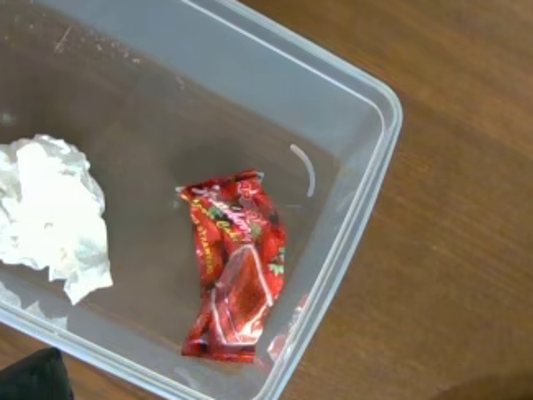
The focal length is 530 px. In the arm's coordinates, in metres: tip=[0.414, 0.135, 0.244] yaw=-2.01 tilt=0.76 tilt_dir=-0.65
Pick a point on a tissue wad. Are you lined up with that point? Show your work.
Tissue wad: pixel (33, 225)
Where the gripper would land, going straight down: (255, 350)
Gap right in the picture ~ -0.126 m
Gap up in the picture ~ 0.066 m
Picture right, in the arm's axes = (cos(yaw), sin(yaw)) = (cos(-2.01), sin(-2.01)) = (-0.425, -0.905)
Picture up, in the arm's axes = (-sin(yaw), cos(yaw)) = (0.905, -0.425)
Move = gap right * picture right + gap up * picture up = -0.126 * (-0.425, -0.905) + 0.066 * (0.905, -0.425) = (0.113, 0.086) m
New position = tip + move = (0.414, 0.135) + (0.113, 0.086) = (0.527, 0.221) m
Distance to move = sqrt(0.113**2 + 0.086**2) = 0.142 m
Lined up (within 0.02 m)? 0.142 >= 0.02, so no
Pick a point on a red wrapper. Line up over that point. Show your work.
Red wrapper: pixel (238, 228)
Where the gripper would land, going straight down: (255, 350)
Gap right in the picture ~ -0.013 m
Gap up in the picture ~ 0.071 m
Picture right, in the arm's axes = (cos(yaw), sin(yaw)) = (cos(-2.01), sin(-2.01)) = (-0.425, -0.905)
Picture up, in the arm's axes = (-sin(yaw), cos(yaw)) = (0.905, -0.425)
Move = gap right * picture right + gap up * picture up = -0.013 * (-0.425, -0.905) + 0.071 * (0.905, -0.425) = (0.070, -0.018) m
New position = tip + move = (0.414, 0.135) + (0.070, -0.018) = (0.484, 0.117) m
Distance to move = sqrt(0.070**2 + (-0.018)**2) = 0.072 m
Lined up before the move (within 0.02 m)? 0.072 >= 0.02, so no
